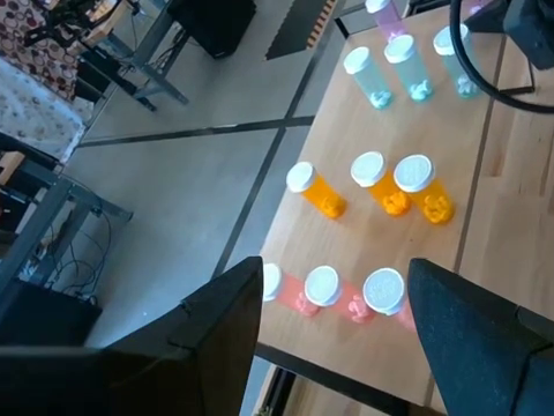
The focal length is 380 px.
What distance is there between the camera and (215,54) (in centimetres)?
347.4

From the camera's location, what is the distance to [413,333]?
0.254m

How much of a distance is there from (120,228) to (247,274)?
10.581 ft

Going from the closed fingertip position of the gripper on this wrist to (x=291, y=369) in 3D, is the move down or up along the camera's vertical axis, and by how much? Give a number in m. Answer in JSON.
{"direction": "down", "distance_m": 0.100}

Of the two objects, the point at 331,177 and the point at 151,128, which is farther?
the point at 151,128

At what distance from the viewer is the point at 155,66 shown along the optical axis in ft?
12.047

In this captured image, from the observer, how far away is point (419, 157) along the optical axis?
0.248 meters

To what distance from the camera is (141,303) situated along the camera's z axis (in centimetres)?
237.5

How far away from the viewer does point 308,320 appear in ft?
1.032

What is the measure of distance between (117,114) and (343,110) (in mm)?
4677

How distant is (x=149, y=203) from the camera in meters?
2.962

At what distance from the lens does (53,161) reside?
4576mm

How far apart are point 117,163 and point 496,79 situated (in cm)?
393.7

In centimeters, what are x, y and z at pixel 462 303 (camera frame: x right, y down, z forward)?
(3.9, 2.0, 7.5)

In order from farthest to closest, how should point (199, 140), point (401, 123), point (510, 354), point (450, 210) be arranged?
point (199, 140), point (401, 123), point (450, 210), point (510, 354)

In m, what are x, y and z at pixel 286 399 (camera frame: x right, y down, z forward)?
(0.013, 0.241, 0.467)

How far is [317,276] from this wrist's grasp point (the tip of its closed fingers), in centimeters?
15.0

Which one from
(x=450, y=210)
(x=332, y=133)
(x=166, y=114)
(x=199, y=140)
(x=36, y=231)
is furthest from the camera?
(x=166, y=114)

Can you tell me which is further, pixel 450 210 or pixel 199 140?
pixel 199 140

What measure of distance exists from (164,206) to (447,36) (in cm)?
268.1

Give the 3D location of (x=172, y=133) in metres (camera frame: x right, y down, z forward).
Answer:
(-0.904, -0.650, 3.354)

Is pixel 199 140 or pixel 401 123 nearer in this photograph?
pixel 401 123

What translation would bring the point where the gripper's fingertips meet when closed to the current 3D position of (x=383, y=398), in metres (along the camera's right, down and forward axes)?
(0.051, 0.106, 0.132)

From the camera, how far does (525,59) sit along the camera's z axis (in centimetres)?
47.1

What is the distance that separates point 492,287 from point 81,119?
514.4 cm

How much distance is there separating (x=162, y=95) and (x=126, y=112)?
0.681 meters

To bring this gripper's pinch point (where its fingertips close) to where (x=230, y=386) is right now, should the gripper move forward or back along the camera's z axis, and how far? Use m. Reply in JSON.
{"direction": "back", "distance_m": 0.033}
